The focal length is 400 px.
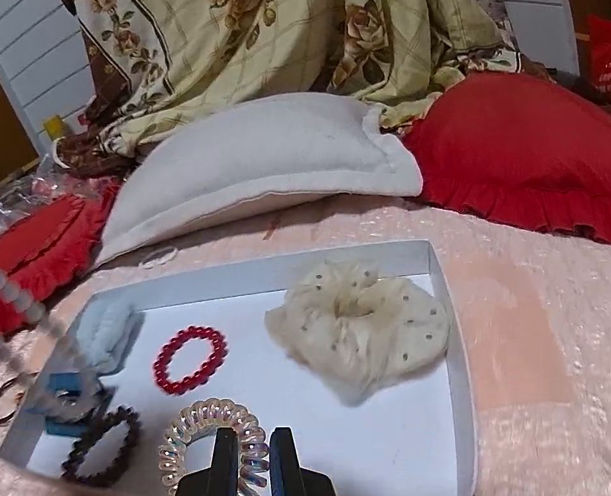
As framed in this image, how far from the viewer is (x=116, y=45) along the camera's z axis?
87.3cm

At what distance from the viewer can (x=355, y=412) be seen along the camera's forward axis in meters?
0.224

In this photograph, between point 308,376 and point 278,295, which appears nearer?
point 308,376

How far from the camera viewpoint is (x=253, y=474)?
0.355 ft

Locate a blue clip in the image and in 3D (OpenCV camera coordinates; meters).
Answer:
(61, 390), at (-0.205, 0.113, 0.272)

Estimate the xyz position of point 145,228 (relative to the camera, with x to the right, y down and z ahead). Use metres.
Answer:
(-0.188, -0.029, 0.449)

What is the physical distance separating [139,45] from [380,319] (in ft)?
3.348

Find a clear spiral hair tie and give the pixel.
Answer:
[205, 442]

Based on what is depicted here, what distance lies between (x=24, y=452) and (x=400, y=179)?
43.1 centimetres

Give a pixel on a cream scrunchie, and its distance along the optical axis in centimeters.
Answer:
(360, 321), 24.1 centimeters

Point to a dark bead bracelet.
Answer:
(103, 446)

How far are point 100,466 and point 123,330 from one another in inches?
5.29

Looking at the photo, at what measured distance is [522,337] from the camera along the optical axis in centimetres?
24.0

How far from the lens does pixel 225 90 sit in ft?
2.838

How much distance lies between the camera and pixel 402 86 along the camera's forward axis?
867mm

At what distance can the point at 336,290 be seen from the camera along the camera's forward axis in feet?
0.907

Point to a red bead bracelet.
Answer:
[190,359]

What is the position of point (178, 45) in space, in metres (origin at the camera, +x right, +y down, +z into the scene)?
(-0.294, -0.539, 0.894)

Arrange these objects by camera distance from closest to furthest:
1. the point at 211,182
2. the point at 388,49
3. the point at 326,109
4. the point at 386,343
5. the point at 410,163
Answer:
the point at 386,343 < the point at 410,163 < the point at 211,182 < the point at 326,109 < the point at 388,49

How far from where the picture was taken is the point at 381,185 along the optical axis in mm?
391

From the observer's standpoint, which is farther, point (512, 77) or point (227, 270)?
point (512, 77)

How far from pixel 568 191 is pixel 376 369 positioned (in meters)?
0.281

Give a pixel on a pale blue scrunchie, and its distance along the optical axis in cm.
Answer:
(111, 333), 31.2 cm
